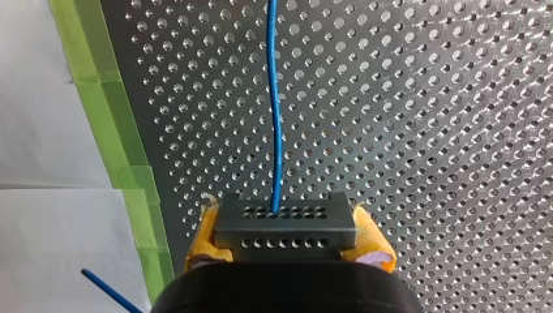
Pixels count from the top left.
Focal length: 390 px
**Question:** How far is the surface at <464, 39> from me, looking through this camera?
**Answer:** About 34.1 cm.

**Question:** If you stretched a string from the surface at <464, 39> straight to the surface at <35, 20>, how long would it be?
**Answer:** Best guess: 39.4 cm.

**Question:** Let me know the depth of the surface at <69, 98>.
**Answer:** Looks like 40.3 cm.

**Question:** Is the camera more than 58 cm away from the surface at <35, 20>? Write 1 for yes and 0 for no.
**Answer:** 0

